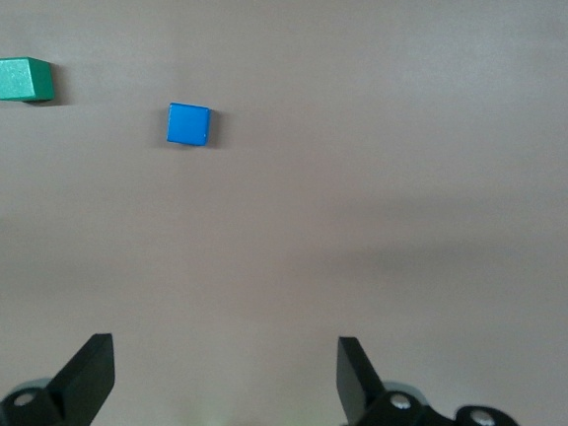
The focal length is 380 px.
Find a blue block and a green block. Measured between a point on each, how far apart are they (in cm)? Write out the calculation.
Blue block: at (189, 120), depth ≈ 49.6 cm
Green block: at (23, 79), depth ≈ 49.0 cm
Offset in the image plane ≈ 22.3 cm
Depth offset = 49.6 − 49.0 = 0.6 cm
Straight-line distance = √(offset in the image plane² + depth offset²) = √(22.3² + 0.6²) = 22.3 cm
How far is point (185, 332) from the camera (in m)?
0.588
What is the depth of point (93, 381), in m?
0.131
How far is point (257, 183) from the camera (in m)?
0.546
